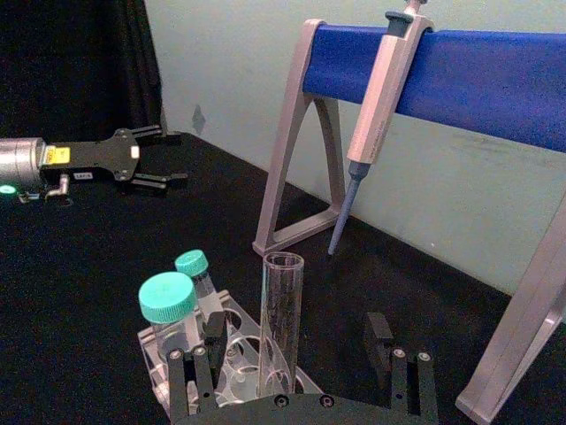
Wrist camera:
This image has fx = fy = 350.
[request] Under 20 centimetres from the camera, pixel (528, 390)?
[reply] No.
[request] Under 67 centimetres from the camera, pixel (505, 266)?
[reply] Yes.
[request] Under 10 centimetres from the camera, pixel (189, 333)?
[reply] No.
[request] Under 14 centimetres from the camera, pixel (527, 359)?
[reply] No.
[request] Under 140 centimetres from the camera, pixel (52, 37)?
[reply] Yes.
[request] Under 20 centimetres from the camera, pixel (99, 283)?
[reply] No.
